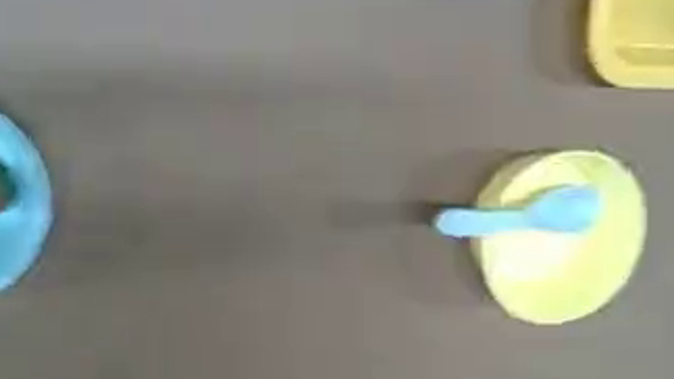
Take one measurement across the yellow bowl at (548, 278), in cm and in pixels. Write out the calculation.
Actual size: about 10.4 cm
Edge pixels: (489, 237), (643, 237)
Apparent size = 643 - 489 = 154 px
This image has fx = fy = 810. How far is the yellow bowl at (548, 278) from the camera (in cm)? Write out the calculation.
Depth = focal length * actual size / apparent size = 810 * 10.4 / 154 = 54.7 cm
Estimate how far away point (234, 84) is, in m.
0.485
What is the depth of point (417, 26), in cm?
50.9
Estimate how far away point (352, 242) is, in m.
0.534
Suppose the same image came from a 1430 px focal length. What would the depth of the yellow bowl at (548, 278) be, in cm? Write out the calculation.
Depth = focal length * actual size / apparent size = 1430 * 10.4 / 154 = 96.6 cm
